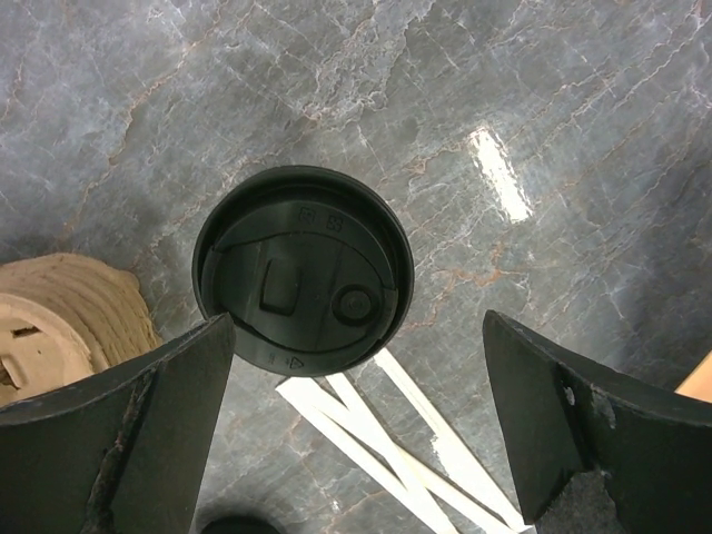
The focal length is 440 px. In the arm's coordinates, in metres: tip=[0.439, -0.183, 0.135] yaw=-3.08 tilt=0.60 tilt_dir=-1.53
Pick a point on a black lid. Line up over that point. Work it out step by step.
Black lid: at (303, 256)
Where the gripper would land: (357, 303)
Gap right in the picture ~ -0.020 m
Gap up in the picture ~ 0.019 m
Picture right, in the arm's axes = (cos(yaw), sin(yaw)) = (cos(-3.08), sin(-3.08)) = (-0.998, -0.062)
Picture up, in the arm's axes = (-sin(yaw), cos(yaw)) = (0.062, -0.998)
Move = gap right * picture right + gap up * picture up = -0.020 * (-0.998, -0.062) + 0.019 * (0.062, -0.998) = (0.021, -0.018) m
Target = tip + move = (0.439, -0.183) + (0.021, -0.018) = (0.460, -0.201) m
Distance to move = sqrt(0.021**2 + (-0.018)**2) = 0.028 m
Lined up before the move (within 0.02 m)? 0.028 >= 0.02, so no
